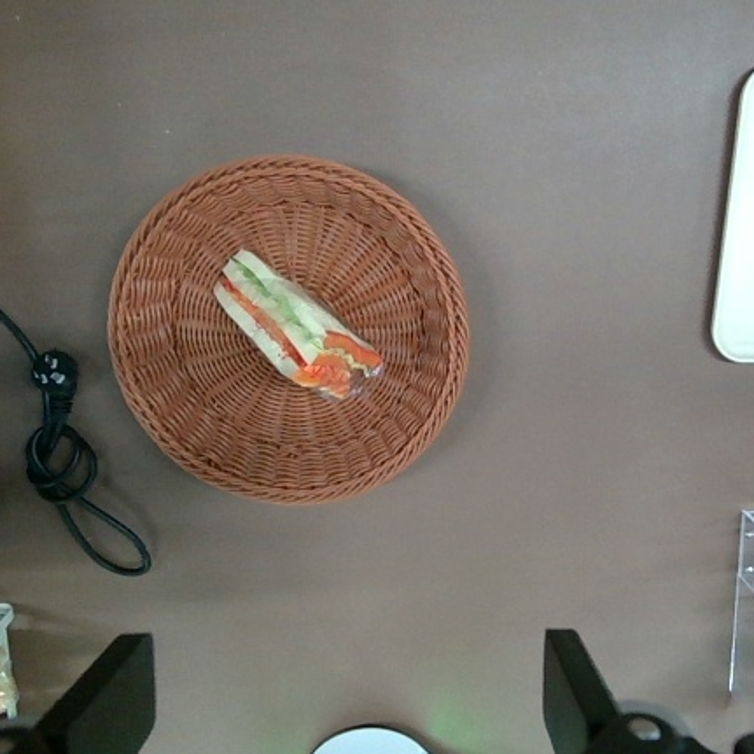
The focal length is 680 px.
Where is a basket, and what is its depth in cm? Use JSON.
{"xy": [177, 390], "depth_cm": 58.6}
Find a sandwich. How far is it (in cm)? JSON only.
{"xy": [298, 321], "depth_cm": 54.4}
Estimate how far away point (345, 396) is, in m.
0.582
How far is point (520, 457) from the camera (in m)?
0.648
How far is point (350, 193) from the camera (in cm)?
54.0
